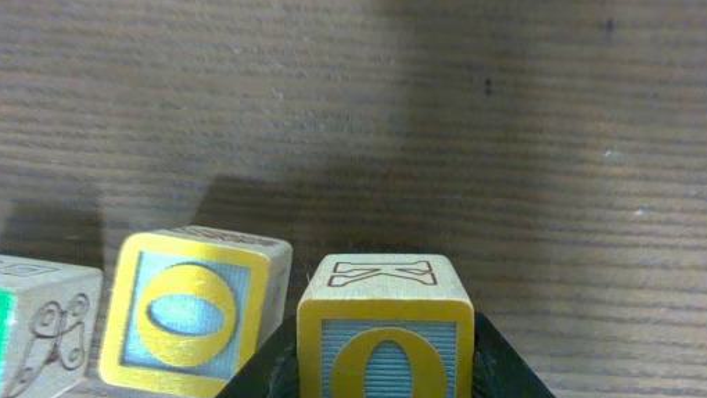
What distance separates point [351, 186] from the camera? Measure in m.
0.120

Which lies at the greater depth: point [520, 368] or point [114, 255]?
point [114, 255]

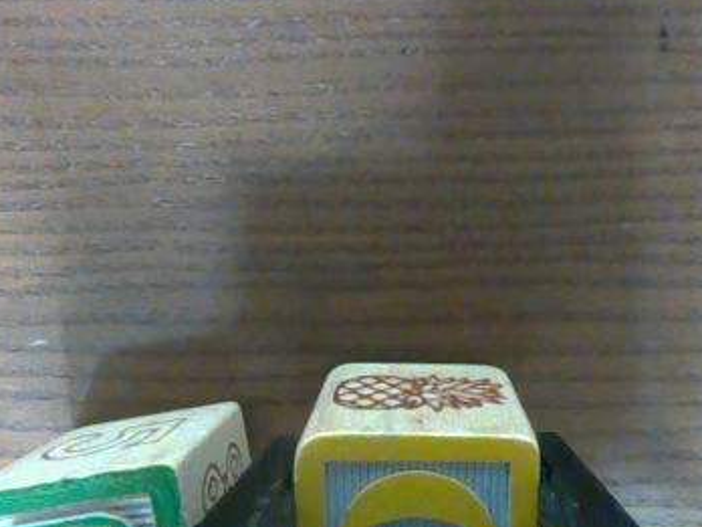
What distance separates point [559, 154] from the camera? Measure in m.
0.106

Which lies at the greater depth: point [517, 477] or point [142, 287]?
point [142, 287]

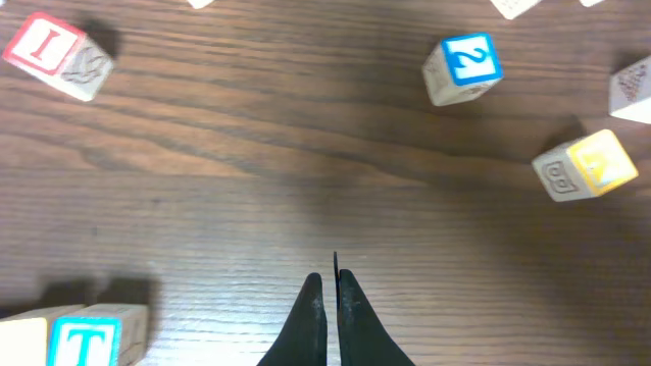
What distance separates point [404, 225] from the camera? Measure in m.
0.201

